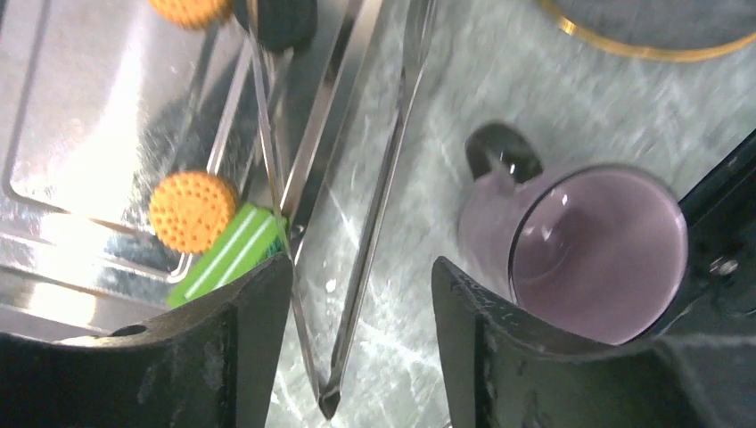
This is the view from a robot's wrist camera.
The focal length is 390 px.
How far is it from the fingertips to the dotted orange biscuit at column 193, row 202?
Answer:
around 12.7 centimetres
